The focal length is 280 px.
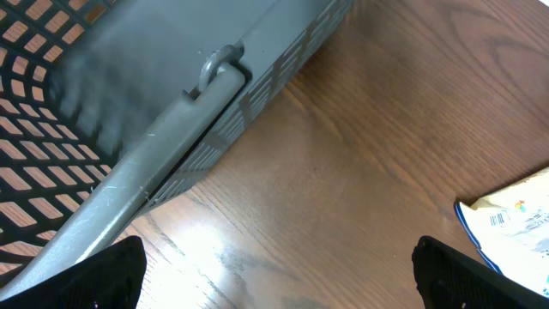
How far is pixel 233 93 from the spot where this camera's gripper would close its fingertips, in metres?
0.062

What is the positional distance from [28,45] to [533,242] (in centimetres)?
60.6

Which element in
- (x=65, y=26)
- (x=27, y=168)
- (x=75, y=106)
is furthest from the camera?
(x=75, y=106)

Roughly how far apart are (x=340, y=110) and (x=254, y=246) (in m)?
0.218

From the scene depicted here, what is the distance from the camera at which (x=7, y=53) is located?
0.289 meters

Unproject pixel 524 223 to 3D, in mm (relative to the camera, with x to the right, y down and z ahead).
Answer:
(299, 83, 333)

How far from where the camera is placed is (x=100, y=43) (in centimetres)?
35.7

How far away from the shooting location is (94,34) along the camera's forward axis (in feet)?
1.152

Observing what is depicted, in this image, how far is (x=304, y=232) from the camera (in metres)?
0.369

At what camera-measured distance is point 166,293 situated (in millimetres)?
361

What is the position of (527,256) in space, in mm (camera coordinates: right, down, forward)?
(281, 114, 309)

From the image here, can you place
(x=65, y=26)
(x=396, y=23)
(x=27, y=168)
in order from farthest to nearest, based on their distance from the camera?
(x=396, y=23) → (x=65, y=26) → (x=27, y=168)

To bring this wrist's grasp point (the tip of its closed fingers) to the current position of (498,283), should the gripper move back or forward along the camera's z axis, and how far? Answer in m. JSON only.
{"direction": "back", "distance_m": 0.033}

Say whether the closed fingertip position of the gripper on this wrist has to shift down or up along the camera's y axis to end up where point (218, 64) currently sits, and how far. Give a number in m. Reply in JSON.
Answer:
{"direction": "up", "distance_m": 0.068}

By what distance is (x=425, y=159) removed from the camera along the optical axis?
381mm

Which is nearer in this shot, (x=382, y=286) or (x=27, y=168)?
(x=27, y=168)

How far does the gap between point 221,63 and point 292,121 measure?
10.98 inches

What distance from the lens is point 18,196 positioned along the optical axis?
20.1cm

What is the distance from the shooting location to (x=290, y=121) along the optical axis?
1.257 ft

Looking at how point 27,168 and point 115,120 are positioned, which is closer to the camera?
point 27,168

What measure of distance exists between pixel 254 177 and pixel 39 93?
275 millimetres

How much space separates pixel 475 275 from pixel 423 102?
374mm

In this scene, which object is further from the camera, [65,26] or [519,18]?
[519,18]

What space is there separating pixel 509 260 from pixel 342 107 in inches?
10.57

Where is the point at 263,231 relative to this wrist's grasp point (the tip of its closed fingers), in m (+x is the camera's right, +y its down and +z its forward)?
(-0.016, 0.067, 0.274)

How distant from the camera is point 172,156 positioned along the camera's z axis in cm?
10.5

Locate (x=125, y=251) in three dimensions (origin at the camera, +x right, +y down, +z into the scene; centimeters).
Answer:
(-4.8, 3.0, 8.8)
